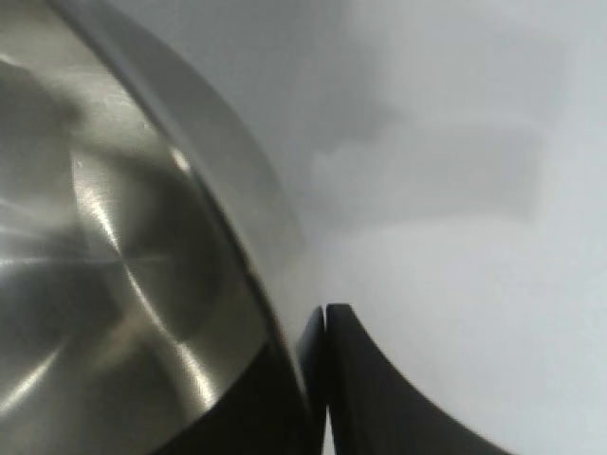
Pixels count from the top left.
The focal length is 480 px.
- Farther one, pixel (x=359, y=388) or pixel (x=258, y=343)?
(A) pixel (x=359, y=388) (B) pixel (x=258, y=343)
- B
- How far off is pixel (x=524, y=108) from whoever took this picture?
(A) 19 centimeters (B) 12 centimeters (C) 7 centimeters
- A
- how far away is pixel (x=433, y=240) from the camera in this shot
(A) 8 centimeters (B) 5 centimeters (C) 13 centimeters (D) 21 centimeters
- D
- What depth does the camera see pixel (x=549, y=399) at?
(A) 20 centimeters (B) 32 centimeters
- A
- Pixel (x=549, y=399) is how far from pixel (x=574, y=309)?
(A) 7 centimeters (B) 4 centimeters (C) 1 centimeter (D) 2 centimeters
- B
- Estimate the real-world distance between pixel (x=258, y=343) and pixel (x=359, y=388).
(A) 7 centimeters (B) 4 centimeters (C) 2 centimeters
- A
